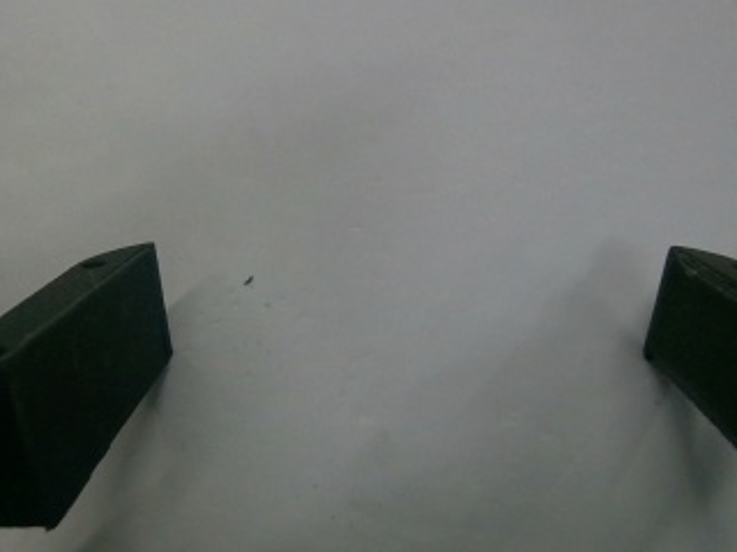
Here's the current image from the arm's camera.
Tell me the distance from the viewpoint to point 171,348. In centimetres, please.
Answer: Approximately 9.6 centimetres.
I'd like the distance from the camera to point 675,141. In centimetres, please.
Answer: Approximately 11.9 centimetres.
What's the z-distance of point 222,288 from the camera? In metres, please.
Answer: Approximately 0.102 metres.
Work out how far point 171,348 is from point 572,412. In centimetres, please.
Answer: Approximately 7.7 centimetres.
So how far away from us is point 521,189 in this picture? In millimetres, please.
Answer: Approximately 113 millimetres.
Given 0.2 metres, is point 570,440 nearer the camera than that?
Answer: Yes.
